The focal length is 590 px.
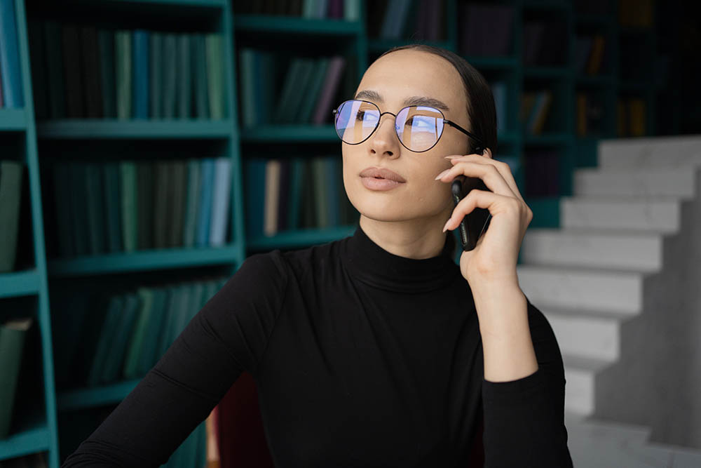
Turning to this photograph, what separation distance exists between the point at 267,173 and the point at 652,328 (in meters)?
2.30

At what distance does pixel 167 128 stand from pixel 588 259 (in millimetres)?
2600

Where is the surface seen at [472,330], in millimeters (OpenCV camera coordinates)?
(225, 178, 1077)

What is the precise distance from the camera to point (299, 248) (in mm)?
2729

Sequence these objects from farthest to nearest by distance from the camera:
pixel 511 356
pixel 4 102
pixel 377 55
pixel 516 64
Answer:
pixel 516 64 → pixel 377 55 → pixel 4 102 → pixel 511 356

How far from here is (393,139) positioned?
3.17 feet

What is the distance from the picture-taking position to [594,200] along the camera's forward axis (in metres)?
3.82

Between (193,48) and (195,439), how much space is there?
1.47 m

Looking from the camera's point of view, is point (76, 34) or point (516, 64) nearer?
point (76, 34)

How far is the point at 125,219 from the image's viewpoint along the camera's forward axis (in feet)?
7.01

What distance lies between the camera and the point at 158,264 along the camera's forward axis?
7.18 ft

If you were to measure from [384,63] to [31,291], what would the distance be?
1433 mm

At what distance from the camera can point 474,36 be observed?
3465 millimetres

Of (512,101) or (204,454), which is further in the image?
(512,101)

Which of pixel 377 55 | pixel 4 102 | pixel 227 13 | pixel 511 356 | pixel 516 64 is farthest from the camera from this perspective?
pixel 516 64

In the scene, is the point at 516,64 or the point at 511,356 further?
the point at 516,64

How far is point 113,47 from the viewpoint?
209cm

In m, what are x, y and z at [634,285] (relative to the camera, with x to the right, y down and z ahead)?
(1.51, 0.28, 3.11)

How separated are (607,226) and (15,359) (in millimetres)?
3345

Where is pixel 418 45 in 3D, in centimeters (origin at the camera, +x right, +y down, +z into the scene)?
(12, -34, 106)

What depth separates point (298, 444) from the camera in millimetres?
1015

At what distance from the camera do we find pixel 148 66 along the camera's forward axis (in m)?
2.15

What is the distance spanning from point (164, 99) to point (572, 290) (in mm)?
2436
